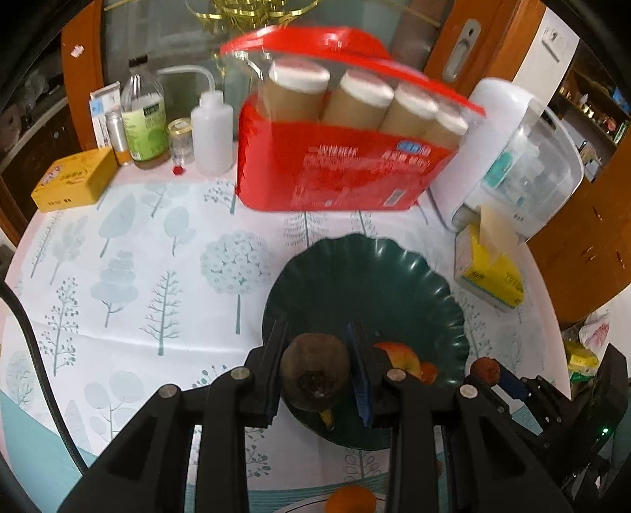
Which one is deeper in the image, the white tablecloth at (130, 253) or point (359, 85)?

the white tablecloth at (130, 253)

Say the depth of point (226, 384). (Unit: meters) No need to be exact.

approx. 0.07 m

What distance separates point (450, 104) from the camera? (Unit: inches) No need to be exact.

approx. 8 in

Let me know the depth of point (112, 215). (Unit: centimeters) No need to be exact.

approx. 26 cm

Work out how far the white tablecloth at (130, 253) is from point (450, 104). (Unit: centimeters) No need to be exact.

approx. 44 cm

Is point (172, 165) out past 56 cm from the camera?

no

